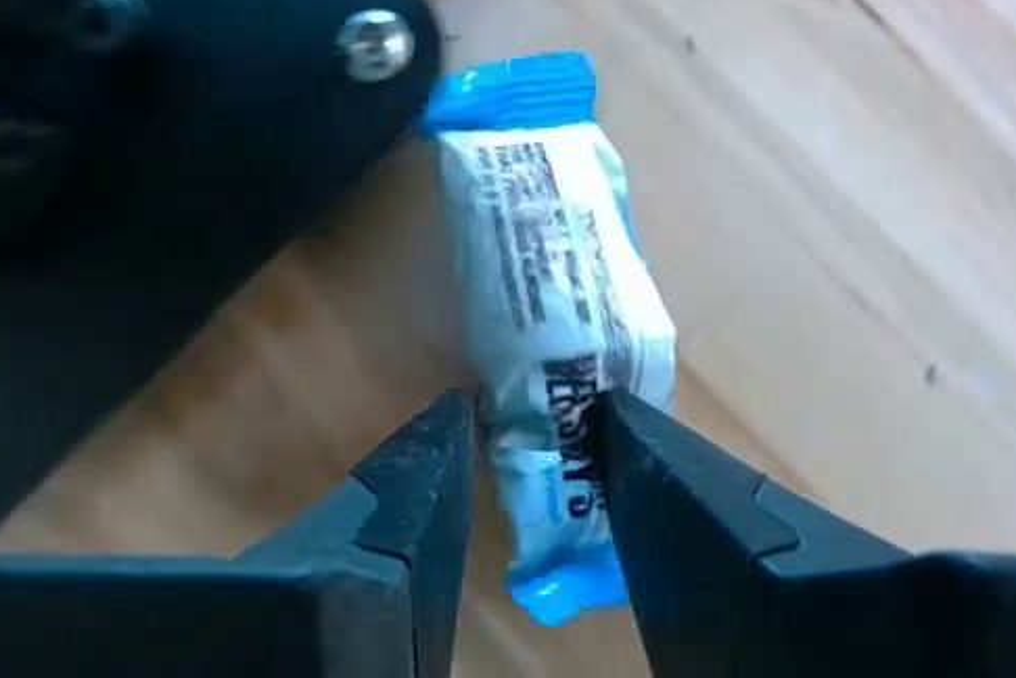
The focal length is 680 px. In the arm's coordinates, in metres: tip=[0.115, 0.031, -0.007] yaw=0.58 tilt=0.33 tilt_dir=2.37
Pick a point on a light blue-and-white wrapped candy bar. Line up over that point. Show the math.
Light blue-and-white wrapped candy bar: at (546, 323)
Going straight down, the gripper lands at: (545, 425)
Gap right in the image ≈ 0.000 m
Gap up in the image ≈ 0.017 m
Image right, in the arm's axes = (cos(yaw), sin(yaw)) = (cos(0.58), sin(0.58)) = (0.836, 0.548)
Image up, in the arm's axes = (-sin(yaw), cos(yaw)) = (-0.548, 0.836)
Move = gap right * image right + gap up * image up = 0.000 * (0.836, 0.548) + 0.017 * (-0.548, 0.836) = (-0.009, 0.014) m
Target = tip + move = (0.115, 0.031) + (-0.009, 0.014) = (0.106, 0.045) m
Length of the move = sqrt((-0.009)^2 + 0.014^2) = 0.017 m
Already lined up (within 0.02 m)? 0.017 < 0.02, so yes
